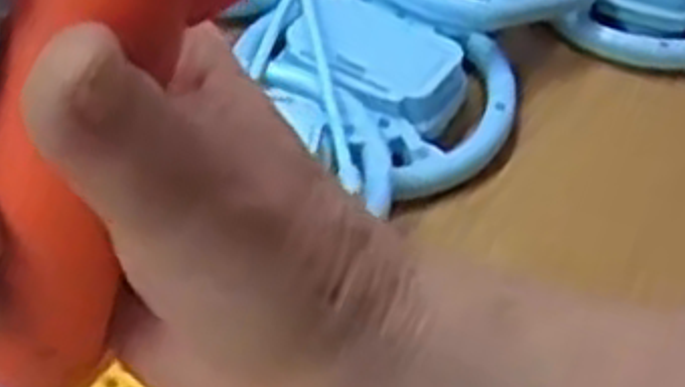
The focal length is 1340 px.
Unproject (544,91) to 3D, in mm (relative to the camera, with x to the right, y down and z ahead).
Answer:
(78, -39, 520)

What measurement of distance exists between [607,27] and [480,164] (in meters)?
0.092

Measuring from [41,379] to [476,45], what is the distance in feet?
0.885

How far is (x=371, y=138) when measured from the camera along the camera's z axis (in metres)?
0.451

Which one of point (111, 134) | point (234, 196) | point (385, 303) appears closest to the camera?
point (111, 134)

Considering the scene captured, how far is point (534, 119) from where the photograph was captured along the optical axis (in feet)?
1.696

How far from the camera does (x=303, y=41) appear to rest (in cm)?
48.2

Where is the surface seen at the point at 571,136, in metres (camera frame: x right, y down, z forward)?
(0.089, -0.022, 0.522)

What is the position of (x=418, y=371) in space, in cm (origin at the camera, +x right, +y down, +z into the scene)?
(1.6, 3.7, 27.9)

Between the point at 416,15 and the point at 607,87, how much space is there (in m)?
0.085

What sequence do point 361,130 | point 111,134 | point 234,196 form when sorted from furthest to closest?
1. point 361,130
2. point 234,196
3. point 111,134

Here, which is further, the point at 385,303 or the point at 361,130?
the point at 361,130

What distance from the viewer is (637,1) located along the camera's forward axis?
1.742ft

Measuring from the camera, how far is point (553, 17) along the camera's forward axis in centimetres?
51.1

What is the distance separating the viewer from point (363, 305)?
10.62 inches

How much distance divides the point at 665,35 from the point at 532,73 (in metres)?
0.055

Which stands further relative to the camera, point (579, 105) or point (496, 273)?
point (579, 105)

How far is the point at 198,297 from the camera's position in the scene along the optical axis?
0.253 meters

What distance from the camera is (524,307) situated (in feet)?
0.954

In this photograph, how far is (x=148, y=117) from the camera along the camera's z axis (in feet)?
0.723

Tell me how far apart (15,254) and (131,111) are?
0.184 feet

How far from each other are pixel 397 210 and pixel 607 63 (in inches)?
4.77

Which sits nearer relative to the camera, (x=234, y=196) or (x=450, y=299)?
(x=234, y=196)
